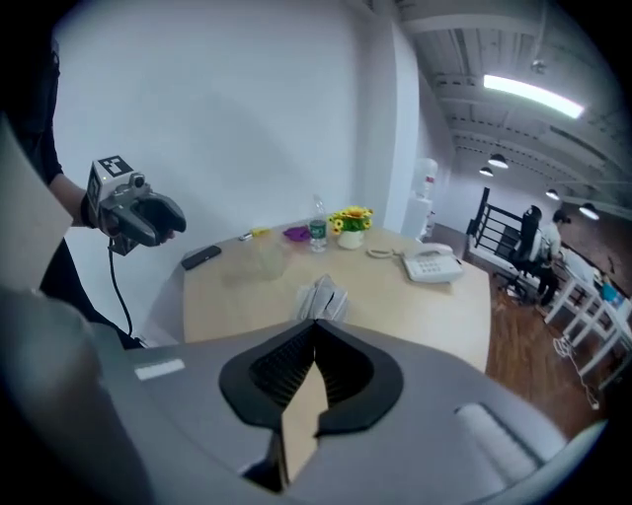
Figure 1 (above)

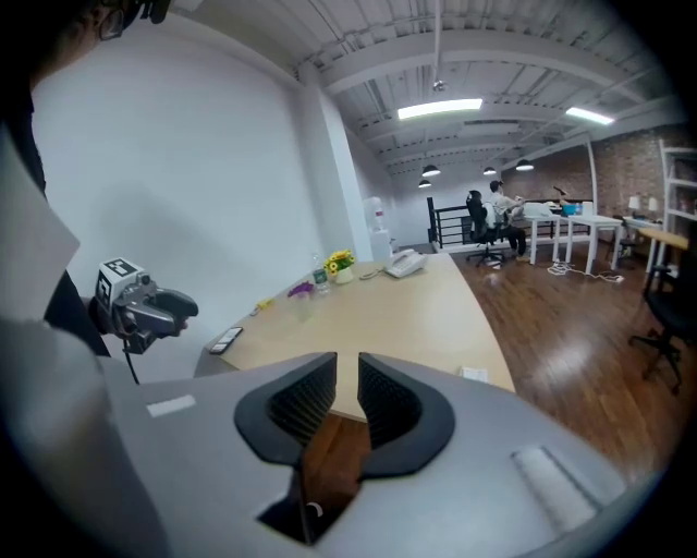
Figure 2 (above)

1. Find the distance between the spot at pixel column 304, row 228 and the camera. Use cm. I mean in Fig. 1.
72 centimeters.
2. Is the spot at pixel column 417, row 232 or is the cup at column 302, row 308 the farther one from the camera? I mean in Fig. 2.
The spot at pixel column 417, row 232.
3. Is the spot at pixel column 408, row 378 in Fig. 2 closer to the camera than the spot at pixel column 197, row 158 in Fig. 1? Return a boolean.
True
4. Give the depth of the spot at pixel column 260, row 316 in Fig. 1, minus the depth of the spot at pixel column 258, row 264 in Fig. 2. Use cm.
-55 centimeters.
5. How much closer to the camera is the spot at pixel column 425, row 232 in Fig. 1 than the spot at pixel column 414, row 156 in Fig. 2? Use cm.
259 centimeters.
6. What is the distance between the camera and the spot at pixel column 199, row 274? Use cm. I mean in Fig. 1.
46 centimeters.
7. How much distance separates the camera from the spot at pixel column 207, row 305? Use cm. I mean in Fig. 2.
60 centimeters.
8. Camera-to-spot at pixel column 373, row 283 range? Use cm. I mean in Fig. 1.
45 centimeters.
